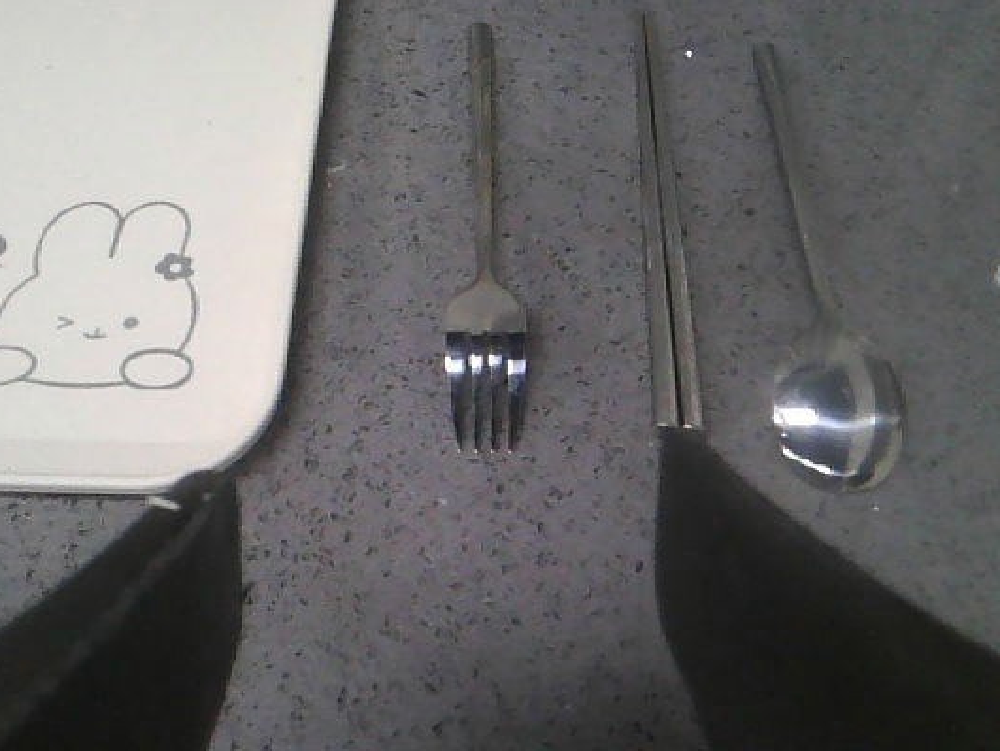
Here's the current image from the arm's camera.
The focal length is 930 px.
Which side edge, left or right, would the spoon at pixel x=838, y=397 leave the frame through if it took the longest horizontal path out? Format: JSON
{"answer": "left"}
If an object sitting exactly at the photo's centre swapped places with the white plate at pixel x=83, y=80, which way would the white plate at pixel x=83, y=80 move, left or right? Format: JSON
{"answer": "right"}
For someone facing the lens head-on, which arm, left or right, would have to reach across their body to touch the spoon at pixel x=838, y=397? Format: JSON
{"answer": "right"}
